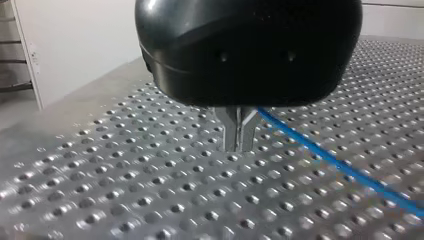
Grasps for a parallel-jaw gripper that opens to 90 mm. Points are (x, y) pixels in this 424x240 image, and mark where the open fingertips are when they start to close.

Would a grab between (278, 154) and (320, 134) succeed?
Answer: Yes

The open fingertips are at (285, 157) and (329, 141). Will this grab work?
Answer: Yes

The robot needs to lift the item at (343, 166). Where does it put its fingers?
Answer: [[302, 159], [330, 148]]

